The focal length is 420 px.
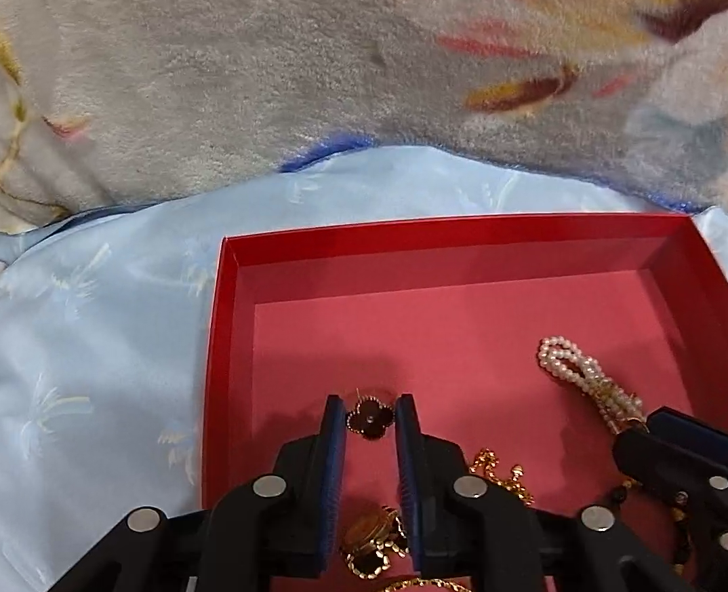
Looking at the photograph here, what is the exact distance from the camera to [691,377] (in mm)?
174

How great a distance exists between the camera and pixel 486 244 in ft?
0.606

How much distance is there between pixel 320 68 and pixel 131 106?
10.7cm

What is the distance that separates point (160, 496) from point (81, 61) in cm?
21.8

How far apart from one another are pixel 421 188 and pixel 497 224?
1.94 inches

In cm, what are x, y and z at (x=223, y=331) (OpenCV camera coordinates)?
(-5.3, 1.3, 15.0)

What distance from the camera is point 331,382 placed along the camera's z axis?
180 mm

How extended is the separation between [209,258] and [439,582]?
7.66 inches

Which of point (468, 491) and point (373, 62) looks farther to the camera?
point (373, 62)

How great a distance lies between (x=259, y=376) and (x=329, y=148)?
0.432 feet

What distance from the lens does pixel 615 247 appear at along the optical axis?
0.194 meters

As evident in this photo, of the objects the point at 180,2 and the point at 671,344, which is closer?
the point at 180,2

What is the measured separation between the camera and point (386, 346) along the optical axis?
0.623ft

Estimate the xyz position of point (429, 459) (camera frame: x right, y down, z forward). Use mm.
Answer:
(15, 38, 90)

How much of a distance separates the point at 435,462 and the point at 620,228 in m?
0.164

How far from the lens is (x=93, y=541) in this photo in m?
0.131

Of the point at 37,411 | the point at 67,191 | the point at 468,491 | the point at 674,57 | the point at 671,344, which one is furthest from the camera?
the point at 67,191

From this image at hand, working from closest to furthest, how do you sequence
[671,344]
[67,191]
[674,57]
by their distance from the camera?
[674,57] < [671,344] < [67,191]

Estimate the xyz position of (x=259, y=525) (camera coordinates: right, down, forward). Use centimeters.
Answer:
(-2.0, 4.4, 6.9)

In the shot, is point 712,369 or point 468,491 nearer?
point 468,491

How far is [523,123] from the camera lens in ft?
0.632

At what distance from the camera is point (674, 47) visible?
0.129 metres

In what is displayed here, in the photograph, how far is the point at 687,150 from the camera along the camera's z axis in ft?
0.597
